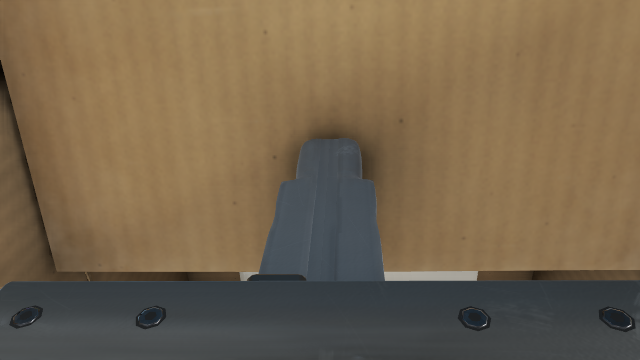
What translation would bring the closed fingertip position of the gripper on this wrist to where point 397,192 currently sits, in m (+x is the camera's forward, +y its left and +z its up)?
(0.004, -0.025, -0.011)

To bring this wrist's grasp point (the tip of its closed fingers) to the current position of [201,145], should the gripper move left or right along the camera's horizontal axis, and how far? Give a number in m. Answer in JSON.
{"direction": "left", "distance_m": 0.047}

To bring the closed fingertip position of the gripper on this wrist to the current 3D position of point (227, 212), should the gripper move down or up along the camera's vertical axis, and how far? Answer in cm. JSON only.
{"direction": "down", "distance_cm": 1.8}

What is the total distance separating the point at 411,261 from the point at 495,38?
8.6cm

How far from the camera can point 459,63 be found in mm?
152

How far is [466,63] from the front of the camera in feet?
0.497

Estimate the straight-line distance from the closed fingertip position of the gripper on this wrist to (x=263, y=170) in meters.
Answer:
0.025

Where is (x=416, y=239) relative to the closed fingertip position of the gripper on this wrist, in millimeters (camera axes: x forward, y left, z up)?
(10, -33, -29)

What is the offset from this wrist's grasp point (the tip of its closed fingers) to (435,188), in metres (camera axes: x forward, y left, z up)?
(0.003, -0.038, -0.009)

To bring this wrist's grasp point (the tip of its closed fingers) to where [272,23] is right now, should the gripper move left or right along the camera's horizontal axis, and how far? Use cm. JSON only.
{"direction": "left", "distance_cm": 2.0}

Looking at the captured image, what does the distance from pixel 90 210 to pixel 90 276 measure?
0.201 ft

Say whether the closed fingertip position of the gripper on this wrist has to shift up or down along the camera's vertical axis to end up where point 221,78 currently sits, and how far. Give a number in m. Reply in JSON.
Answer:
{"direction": "up", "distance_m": 0.029}

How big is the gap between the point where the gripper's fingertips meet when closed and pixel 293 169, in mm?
14

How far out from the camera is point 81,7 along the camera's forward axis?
0.500 ft

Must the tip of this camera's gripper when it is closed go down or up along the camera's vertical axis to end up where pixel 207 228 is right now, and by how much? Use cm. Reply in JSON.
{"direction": "down", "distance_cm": 2.5}

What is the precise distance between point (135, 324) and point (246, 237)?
0.106 meters

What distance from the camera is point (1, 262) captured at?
0.549 feet

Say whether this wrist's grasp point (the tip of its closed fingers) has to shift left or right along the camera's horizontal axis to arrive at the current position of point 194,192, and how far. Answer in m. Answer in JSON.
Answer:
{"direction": "left", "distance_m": 0.052}

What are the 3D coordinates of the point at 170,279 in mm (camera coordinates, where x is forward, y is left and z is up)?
(318, 105, -70)

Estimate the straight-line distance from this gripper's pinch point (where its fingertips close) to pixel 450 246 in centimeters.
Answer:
5.6
